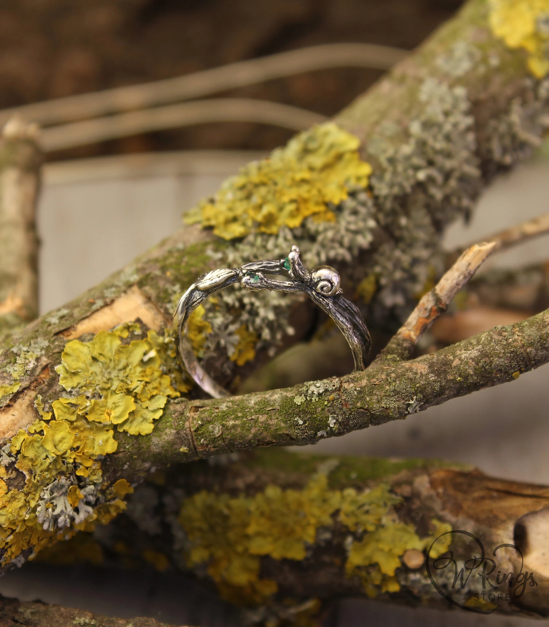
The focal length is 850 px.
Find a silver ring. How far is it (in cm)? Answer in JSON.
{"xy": [256, 279], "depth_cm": 8.7}
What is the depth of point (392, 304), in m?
0.113
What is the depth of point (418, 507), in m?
0.095
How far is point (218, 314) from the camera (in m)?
0.095
